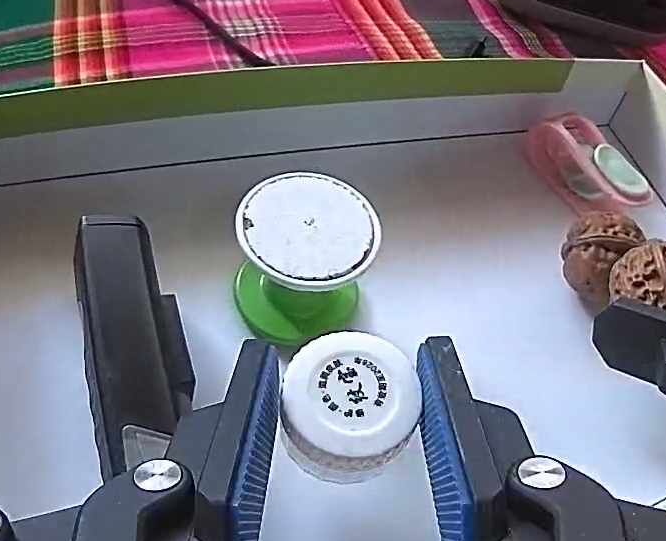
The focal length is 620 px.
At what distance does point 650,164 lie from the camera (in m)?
0.218

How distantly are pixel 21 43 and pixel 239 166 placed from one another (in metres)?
0.116

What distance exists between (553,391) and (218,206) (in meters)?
0.112

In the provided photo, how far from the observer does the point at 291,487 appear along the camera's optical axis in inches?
5.49

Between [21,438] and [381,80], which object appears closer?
[21,438]

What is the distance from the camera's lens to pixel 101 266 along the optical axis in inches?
5.27

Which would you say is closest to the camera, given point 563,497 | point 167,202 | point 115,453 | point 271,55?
point 563,497

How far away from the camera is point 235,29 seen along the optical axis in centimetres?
23.9

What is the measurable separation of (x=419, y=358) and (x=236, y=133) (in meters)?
0.101

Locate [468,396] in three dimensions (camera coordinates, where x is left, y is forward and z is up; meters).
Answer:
(-0.022, 0.100, -0.021)

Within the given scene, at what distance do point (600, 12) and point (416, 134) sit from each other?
14.1 centimetres

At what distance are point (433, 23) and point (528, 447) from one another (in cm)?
22.8

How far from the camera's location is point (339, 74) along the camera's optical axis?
17.9 centimetres

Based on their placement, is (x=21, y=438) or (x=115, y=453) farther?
(x=21, y=438)

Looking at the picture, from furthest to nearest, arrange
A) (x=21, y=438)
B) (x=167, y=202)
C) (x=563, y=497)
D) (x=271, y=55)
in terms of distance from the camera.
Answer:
(x=271, y=55)
(x=167, y=202)
(x=21, y=438)
(x=563, y=497)

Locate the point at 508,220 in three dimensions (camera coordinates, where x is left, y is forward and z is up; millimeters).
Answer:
(-58, 197, 16)

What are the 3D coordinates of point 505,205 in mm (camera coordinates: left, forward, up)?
(-58, 201, 21)

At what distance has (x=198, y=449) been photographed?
0.089 metres

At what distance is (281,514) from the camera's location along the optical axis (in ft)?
0.443

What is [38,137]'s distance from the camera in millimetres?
164

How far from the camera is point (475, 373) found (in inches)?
6.46

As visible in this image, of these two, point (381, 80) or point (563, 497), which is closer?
point (563, 497)
